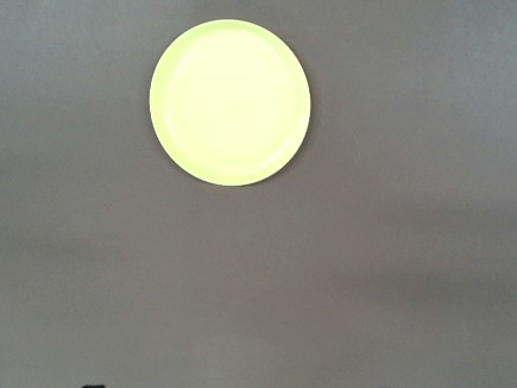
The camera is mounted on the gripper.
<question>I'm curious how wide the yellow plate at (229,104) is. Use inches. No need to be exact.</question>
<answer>7 in</answer>
